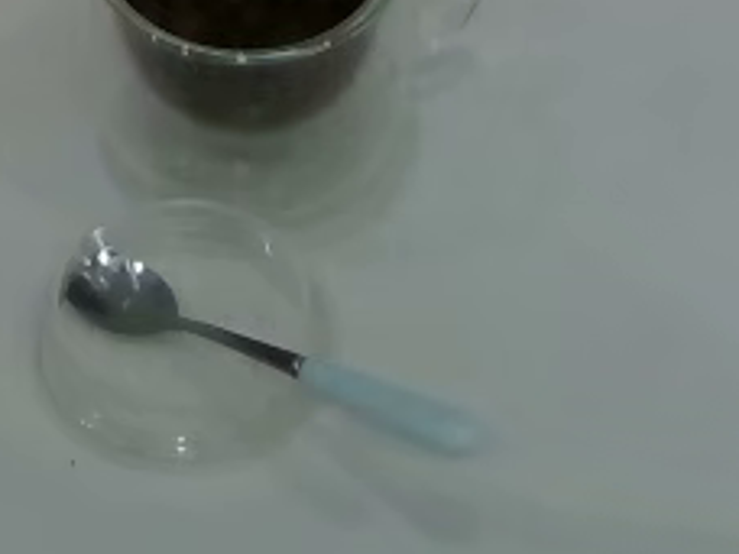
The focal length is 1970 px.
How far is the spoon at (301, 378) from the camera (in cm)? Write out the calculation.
Physical size ≈ 12.5 cm
Edges: (73, 266), (457, 456)
Apparent size = √((457 − 73)² + (456 − 266)²) = 428 px
Depth = focal length × physical size ÷ apparent size = 1970 × 12.5 ÷ 428 = 57.5 cm
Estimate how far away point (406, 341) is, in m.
0.565
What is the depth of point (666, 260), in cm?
58.2
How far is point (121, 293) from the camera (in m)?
0.568
